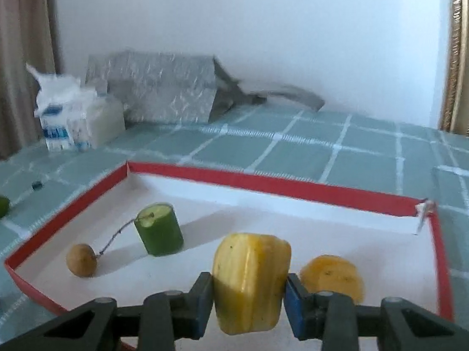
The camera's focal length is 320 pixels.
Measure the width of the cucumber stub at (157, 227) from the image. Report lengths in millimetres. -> 33
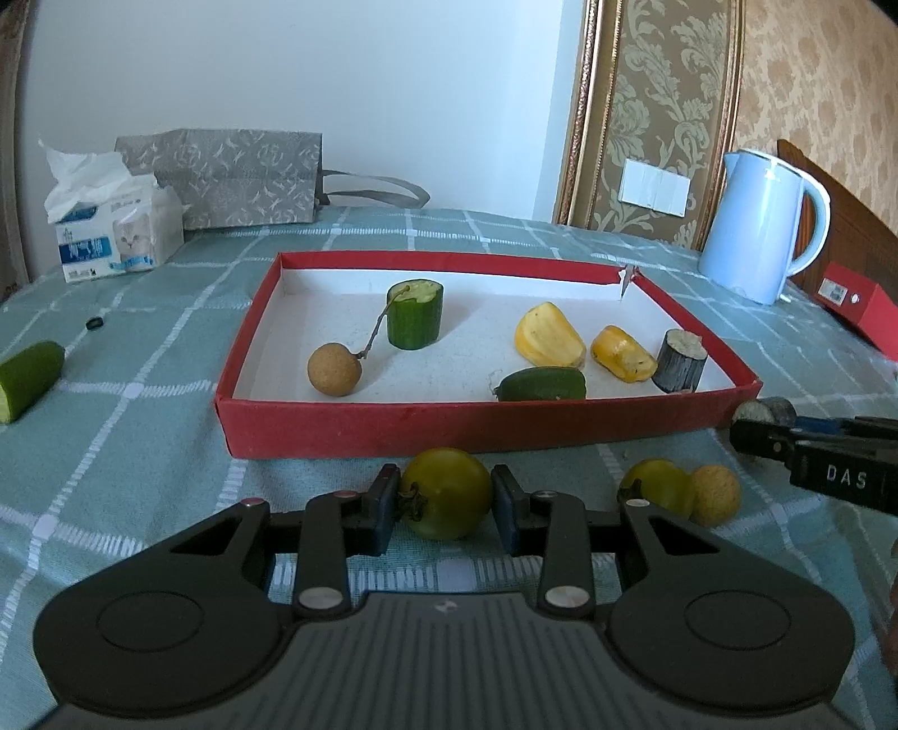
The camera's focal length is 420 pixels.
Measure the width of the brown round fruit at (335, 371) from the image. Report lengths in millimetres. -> 27
